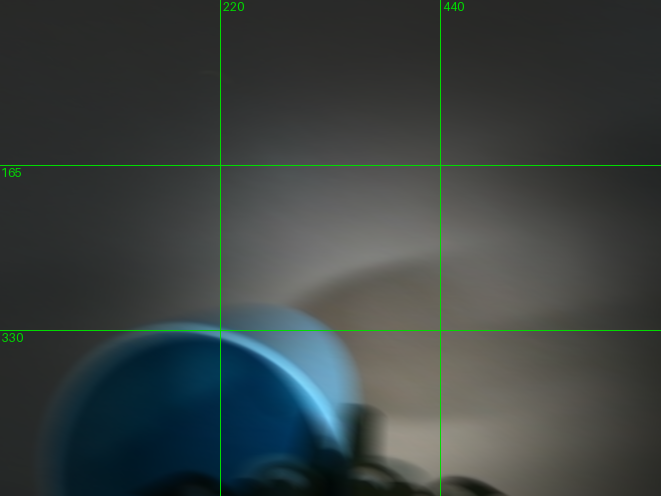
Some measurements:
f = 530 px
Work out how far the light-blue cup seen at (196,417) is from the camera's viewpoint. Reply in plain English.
Roughly 20.3 cm.

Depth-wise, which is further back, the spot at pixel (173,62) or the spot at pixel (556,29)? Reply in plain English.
I think the spot at pixel (173,62).

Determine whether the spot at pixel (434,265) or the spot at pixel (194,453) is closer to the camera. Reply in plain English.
The spot at pixel (194,453), I think.

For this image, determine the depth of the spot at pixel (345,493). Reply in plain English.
About 11.4 cm from the camera.

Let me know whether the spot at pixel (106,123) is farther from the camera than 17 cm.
Yes

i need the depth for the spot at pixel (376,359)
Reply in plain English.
25.2 cm or so.

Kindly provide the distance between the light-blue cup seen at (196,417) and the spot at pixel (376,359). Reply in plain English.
It's about 8.8 cm.

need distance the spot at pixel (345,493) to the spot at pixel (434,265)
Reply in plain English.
About 14.0 cm, straight-line.

